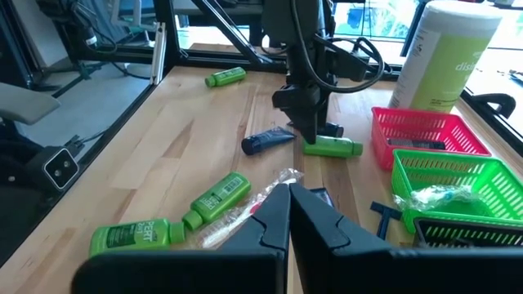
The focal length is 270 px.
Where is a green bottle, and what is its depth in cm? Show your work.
Pixel: (222, 196)
Edges: (185, 225), (245, 178)
Size in the image = √((245 − 185)² + (225 − 178)²) = 76 px
True size ≈ 9.7 cm
Distance from the camera = focal length × true size ÷ size in the image = 270 × 9.7 ÷ 76 = 34.5 cm
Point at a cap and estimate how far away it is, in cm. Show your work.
Pixel: (176, 229)
Edges: (177, 222), (177, 242)
Size in the image = 242 − 222 = 20 px
True size ≈ 2.2 cm
Distance from the camera = focal length × true size ÷ size in the image = 270 × 2.2 ÷ 20 = 29.7 cm
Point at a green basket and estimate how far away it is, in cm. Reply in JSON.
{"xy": [423, 168], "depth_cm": 38.5}
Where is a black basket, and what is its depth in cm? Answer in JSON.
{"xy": [440, 233], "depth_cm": 29.5}
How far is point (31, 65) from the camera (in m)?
2.211
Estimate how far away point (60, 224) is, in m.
0.322
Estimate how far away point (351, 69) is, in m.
0.353
